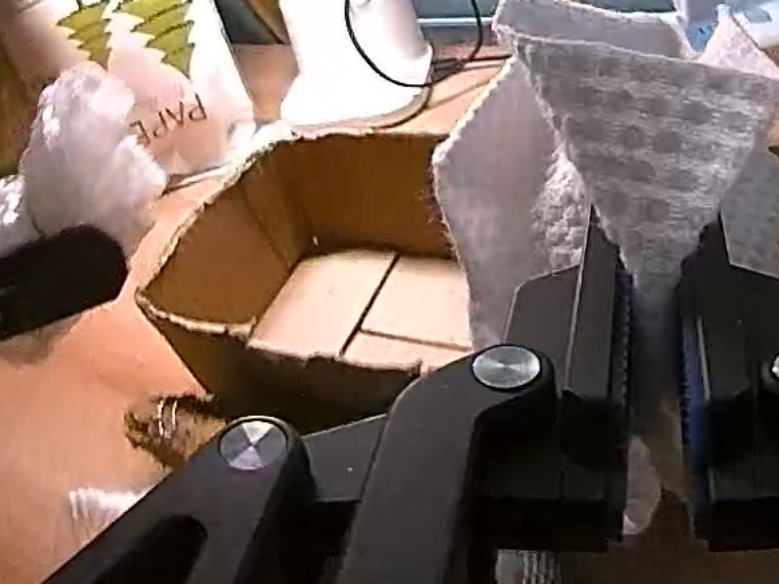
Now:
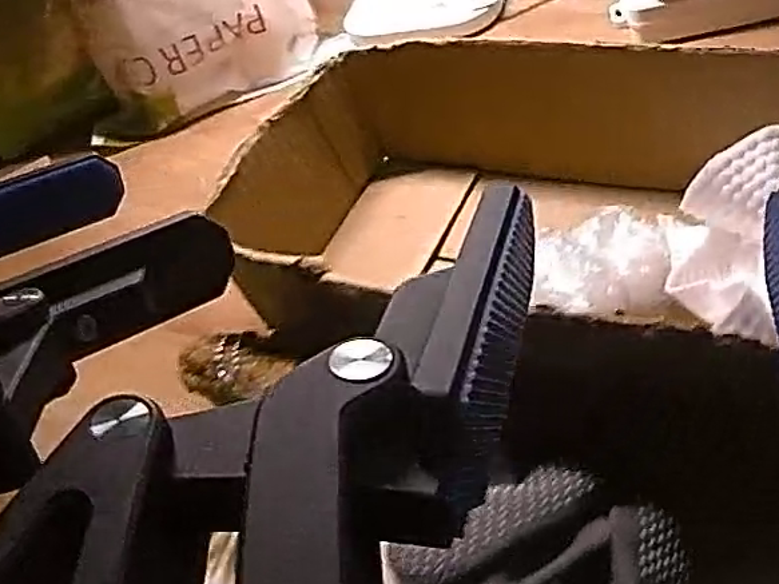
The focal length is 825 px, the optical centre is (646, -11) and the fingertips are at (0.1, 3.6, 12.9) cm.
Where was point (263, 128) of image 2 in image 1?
[200, 211]
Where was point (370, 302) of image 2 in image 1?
[292, 367]
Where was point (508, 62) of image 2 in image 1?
[422, 152]
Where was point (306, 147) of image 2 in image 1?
[240, 228]
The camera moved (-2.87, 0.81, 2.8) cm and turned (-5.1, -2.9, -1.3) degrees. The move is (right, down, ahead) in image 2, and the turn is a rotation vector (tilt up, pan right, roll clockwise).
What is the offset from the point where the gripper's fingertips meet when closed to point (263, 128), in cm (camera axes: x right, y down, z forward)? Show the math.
Match in image 1: (200, 211)
Lens distortion: too large to triangulate
Estimated depth: about 31.7 cm
Right of the camera: about -16.1 cm
Down from the camera: about 5.9 cm
From the fingertips = (right, down, depth) - fingertips = (-16.1, 5.9, 31.7) - (0.1, 3.6, 12.9) = (-16.2, 2.3, 18.8) cm
Between the fingers? no
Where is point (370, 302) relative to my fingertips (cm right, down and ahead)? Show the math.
Match in image 1: (292, 367)
Lens distortion: too large to triangulate
Estimated depth: about 23.5 cm
Right of the camera: about -8.6 cm
Down from the camera: about 9.8 cm
From the fingertips = (right, down, depth) - fingertips = (-8.6, 9.8, 23.5) - (0.1, 3.6, 12.9) = (-8.7, 6.2, 10.6) cm
Between the fingers? no
